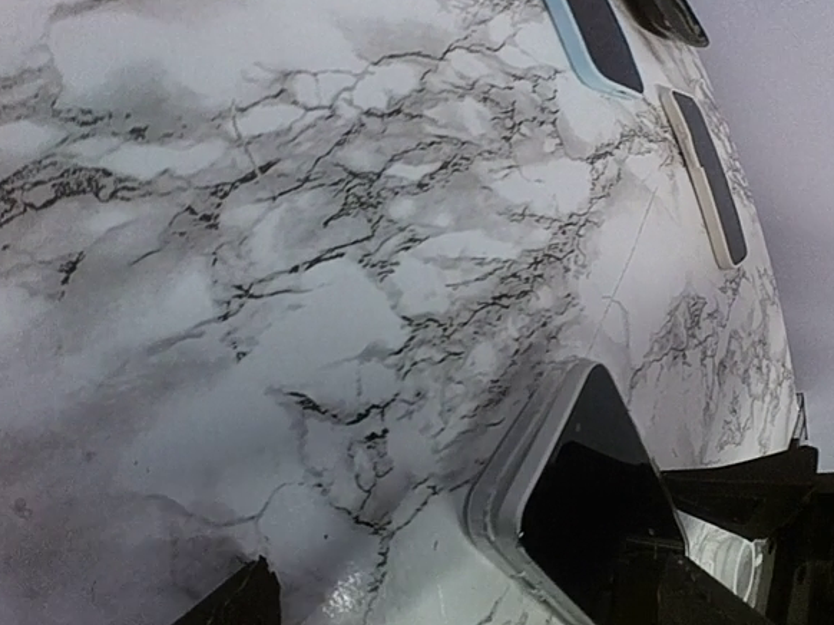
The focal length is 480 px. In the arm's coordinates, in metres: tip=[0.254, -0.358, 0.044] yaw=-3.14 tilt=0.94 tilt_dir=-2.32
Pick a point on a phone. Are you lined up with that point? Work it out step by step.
Phone: pixel (685, 115)
Going straight down, the gripper lands at: (380, 563)
Error right in the picture ~ 0.251 m
Error up in the picture ~ 0.269 m
Picture right, in the arm's axes = (cos(yaw), sin(yaw)) = (cos(-3.14), sin(-3.14)) = (-1.000, -0.002)
Picture up, in the arm's axes = (-sin(yaw), cos(yaw)) = (0.002, -1.000)
Move = error right * picture right + error up * picture up = 0.251 * (-1.000, -0.002) + 0.269 * (0.002, -1.000) = (-0.250, -0.270) m
Goal = tip + move = (0.254, -0.358) + (-0.250, -0.270) = (0.004, -0.628) m
Distance to move = sqrt((-0.250)**2 + (-0.270)**2) = 0.368 m
Lined up (within 0.02 m)? 0.368 >= 0.02, so no
